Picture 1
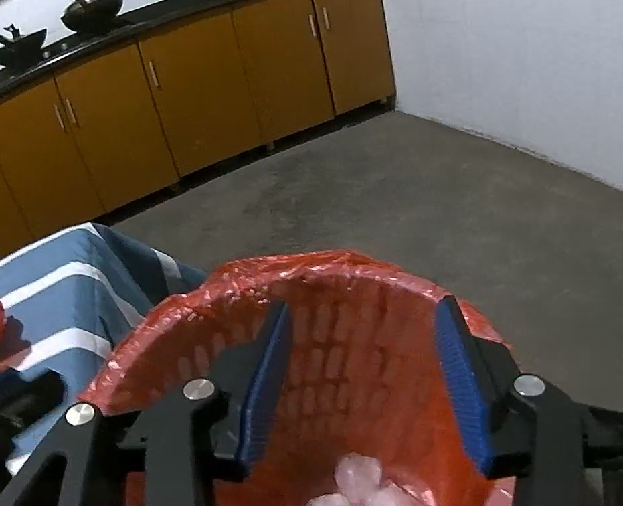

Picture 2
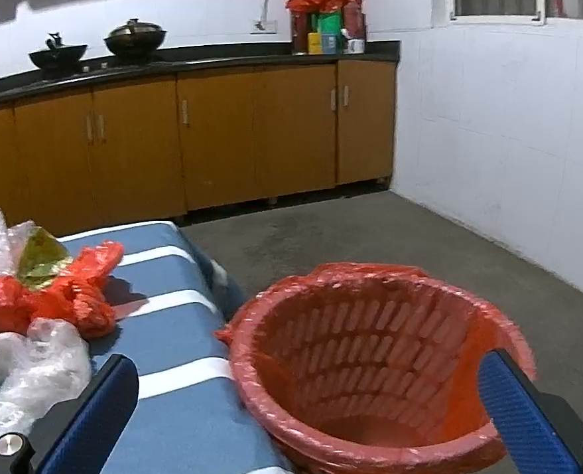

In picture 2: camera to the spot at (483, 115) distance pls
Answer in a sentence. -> By my estimate, the spot at (483, 115) is 159.3cm from the camera.
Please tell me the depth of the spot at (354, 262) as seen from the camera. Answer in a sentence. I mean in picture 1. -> Measured from the camera, the spot at (354, 262) is 32.3cm away.
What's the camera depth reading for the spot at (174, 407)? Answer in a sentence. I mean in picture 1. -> Looking through the camera, the spot at (174, 407) is about 7.7cm away.
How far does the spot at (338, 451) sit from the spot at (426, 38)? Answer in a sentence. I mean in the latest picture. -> The actual distance between the spot at (426, 38) and the spot at (338, 451) is close to 201.8cm.
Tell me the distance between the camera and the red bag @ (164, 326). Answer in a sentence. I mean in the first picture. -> The distance between the camera and the red bag @ (164, 326) comes out to 31.1cm.
